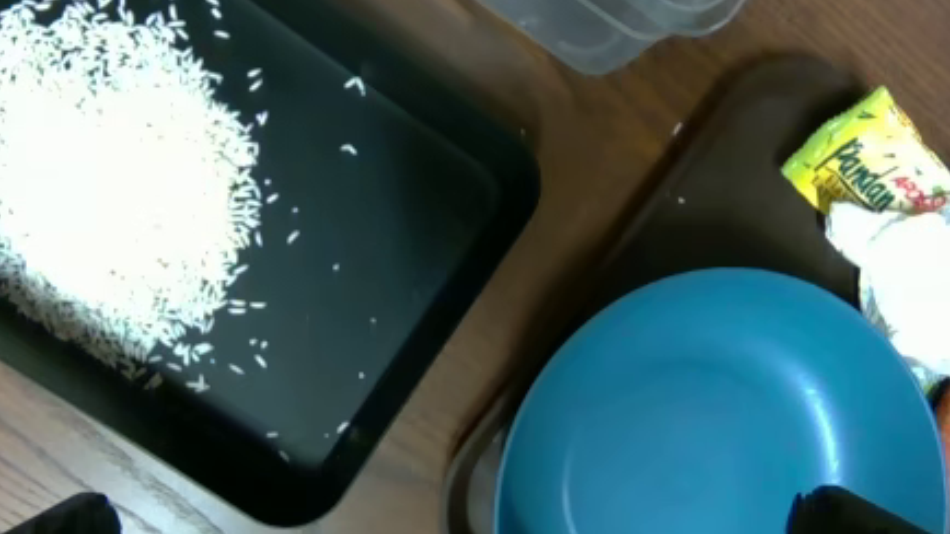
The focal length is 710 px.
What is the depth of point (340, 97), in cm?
32.2
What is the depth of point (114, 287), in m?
0.31
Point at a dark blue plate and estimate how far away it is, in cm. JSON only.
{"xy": [725, 397], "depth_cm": 34.0}
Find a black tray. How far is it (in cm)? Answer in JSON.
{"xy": [410, 211], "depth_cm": 32.5}
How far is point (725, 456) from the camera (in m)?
0.34
